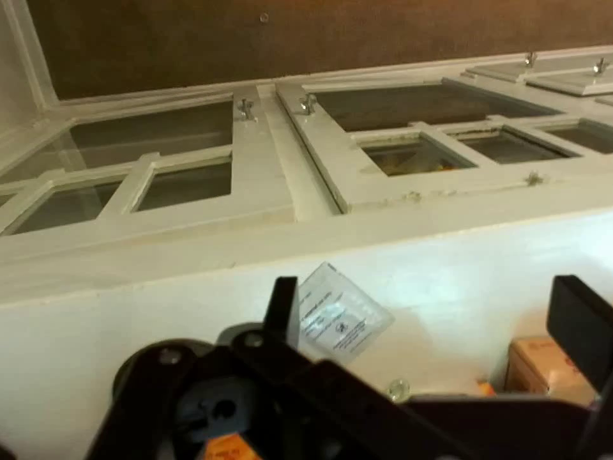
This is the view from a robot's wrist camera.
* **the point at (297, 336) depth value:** 0.15 m.
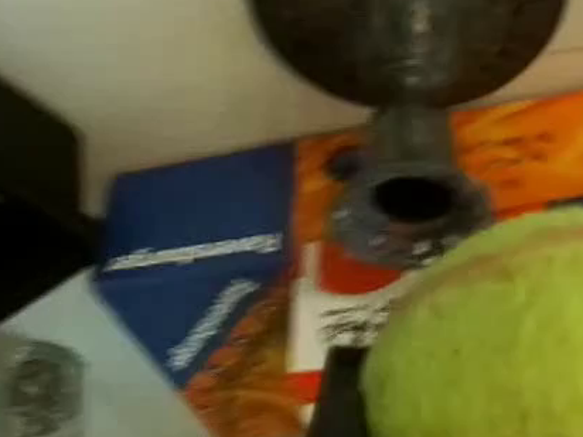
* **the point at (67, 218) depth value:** 0.32 m.
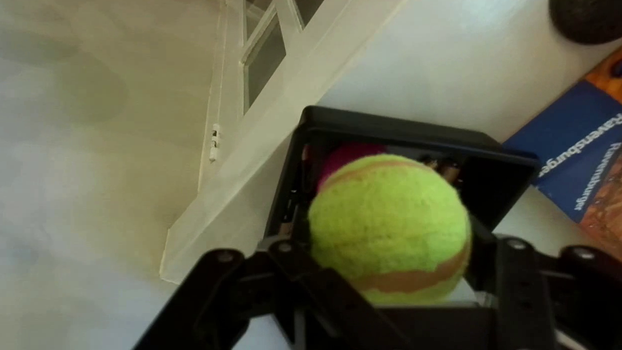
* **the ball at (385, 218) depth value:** 0.13 m.
